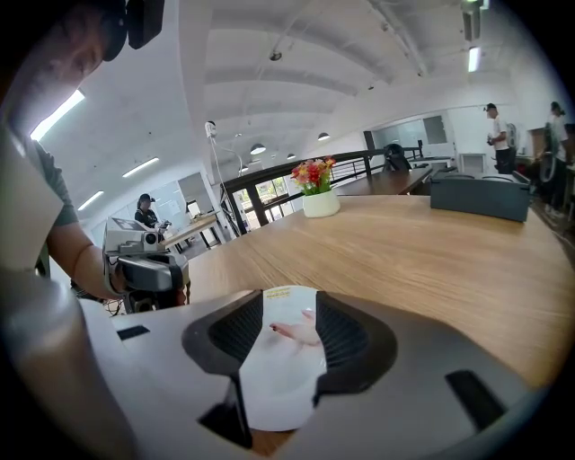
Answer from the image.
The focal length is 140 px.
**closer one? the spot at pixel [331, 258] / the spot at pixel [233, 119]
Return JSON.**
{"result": "spot at pixel [331, 258]"}

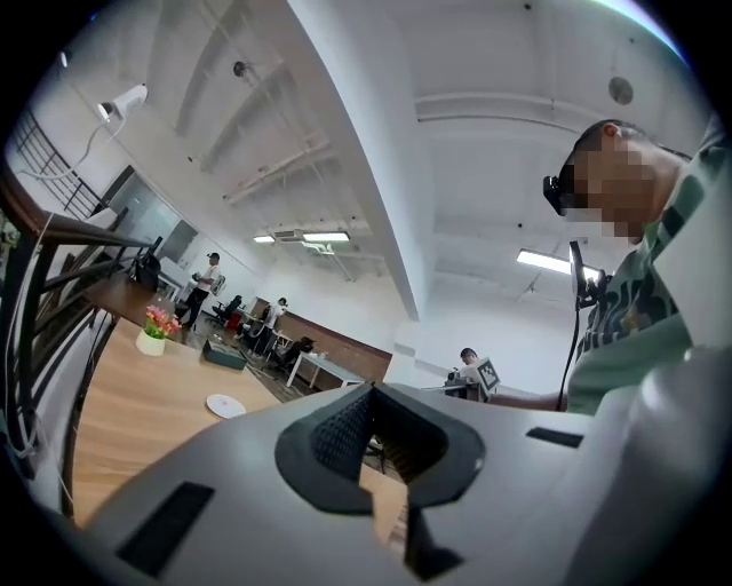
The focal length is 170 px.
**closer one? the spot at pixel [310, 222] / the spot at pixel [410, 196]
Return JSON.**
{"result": "spot at pixel [410, 196]"}

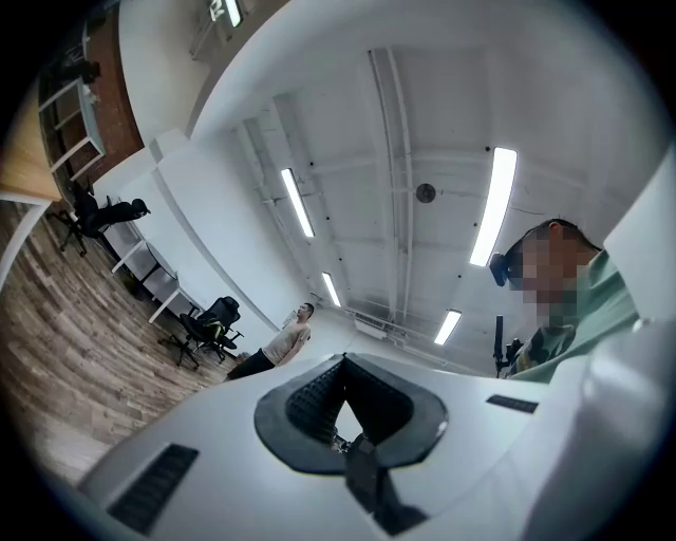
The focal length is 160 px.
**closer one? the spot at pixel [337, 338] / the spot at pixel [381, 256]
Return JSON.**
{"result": "spot at pixel [381, 256]"}

